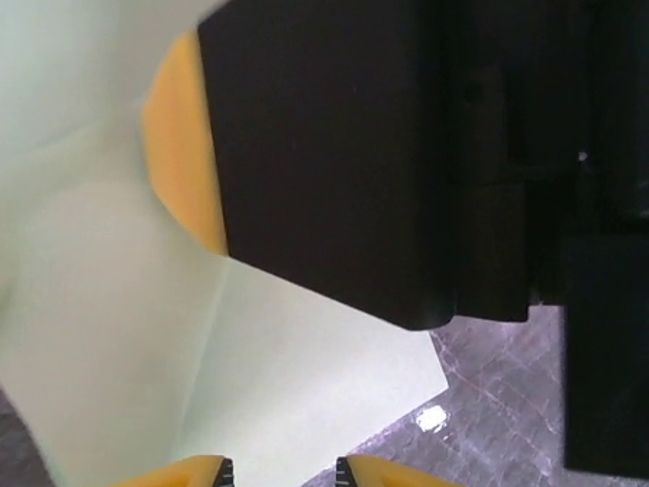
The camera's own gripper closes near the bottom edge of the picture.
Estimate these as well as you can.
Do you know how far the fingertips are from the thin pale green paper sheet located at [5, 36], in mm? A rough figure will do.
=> 101 mm
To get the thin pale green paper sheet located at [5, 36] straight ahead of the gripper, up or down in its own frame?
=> up
